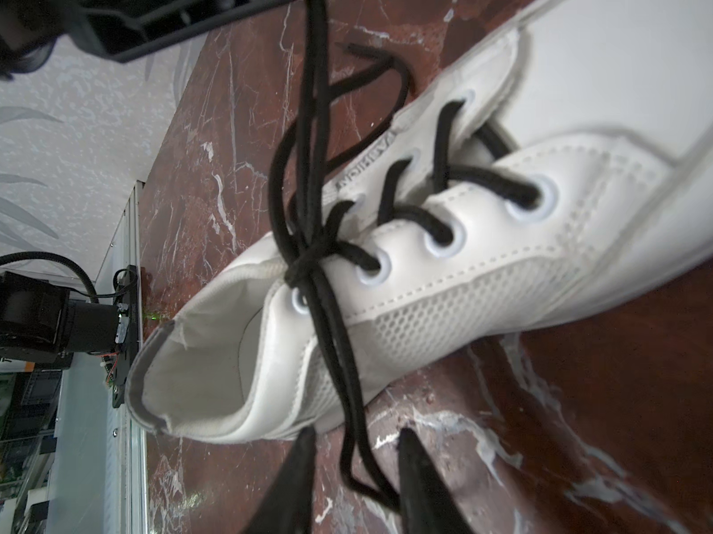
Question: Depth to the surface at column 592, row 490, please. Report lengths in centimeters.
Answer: I'd estimate 9.0cm.

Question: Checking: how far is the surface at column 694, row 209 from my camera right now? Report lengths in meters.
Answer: It's 0.059m away.

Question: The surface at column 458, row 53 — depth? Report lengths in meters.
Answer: Roughly 0.151m.

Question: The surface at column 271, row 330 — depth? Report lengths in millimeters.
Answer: I'd say 84mm.

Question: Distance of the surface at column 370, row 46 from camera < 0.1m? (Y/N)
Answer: N

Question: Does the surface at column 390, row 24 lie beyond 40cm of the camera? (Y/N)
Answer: N

